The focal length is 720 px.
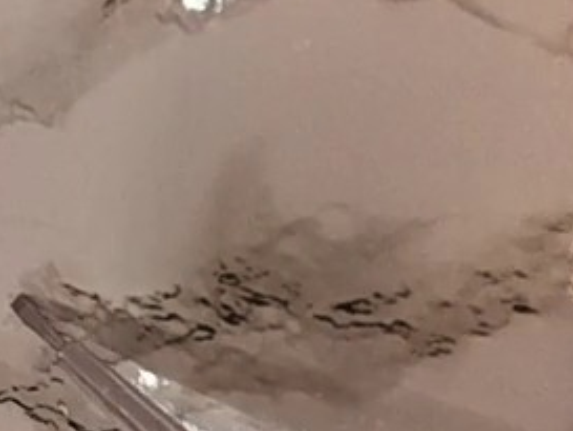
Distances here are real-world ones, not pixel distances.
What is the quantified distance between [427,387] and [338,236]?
0.025 m

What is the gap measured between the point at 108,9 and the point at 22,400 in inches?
3.43

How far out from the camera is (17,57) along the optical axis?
0.136 meters

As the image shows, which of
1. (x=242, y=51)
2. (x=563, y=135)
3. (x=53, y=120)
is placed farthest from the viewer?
(x=53, y=120)

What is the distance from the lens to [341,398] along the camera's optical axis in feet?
0.355

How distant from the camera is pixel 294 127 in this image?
0.106m

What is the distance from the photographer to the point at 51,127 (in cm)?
13.3

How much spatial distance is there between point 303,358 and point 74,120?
61mm

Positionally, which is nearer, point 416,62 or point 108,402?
point 416,62

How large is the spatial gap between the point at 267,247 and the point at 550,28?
5.3 cm

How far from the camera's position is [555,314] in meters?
0.090

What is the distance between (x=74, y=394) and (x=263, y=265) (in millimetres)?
56

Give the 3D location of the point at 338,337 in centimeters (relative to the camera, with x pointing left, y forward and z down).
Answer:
(-0.8, 10.7, 1.8)

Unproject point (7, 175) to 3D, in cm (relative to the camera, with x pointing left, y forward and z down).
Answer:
(5.8, 14.2, -0.8)

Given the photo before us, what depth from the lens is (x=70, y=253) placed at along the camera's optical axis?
5.32 inches

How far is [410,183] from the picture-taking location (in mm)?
98

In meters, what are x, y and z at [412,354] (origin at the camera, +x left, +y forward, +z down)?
(-0.018, 0.101, 0.020)

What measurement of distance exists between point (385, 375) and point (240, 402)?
2.8 cm

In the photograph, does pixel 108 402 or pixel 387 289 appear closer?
pixel 387 289

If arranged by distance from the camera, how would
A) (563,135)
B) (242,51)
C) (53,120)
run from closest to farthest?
(563,135) → (242,51) → (53,120)

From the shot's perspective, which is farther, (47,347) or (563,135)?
(47,347)

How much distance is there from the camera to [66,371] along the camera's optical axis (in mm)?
141

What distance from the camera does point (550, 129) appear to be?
87mm
